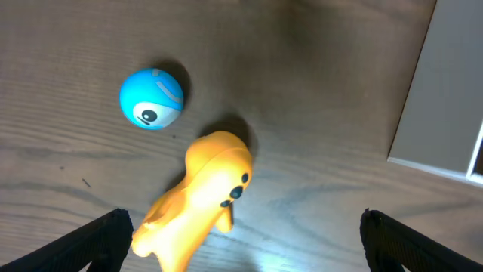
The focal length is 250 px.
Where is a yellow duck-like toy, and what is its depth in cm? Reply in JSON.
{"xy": [192, 208], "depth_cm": 20.9}
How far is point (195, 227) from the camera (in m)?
0.213
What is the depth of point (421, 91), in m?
0.240
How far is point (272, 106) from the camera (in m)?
0.267
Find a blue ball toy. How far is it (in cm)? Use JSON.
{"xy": [152, 93], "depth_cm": 21.6}
